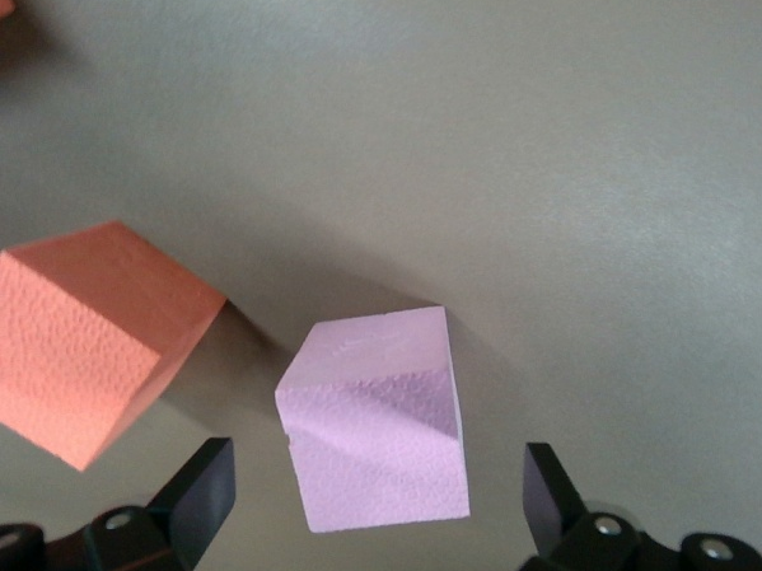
The sideways correction needed to align the end effector with the orange block @ (96, 333) is 9.5 cm left.
Aiming the tool tip at the pink block @ (377, 424) without moving forward requires 0.1 cm left and 1.3 cm up.
In this camera frame, the fingers aim at the orange block @ (96, 333) once they move up.
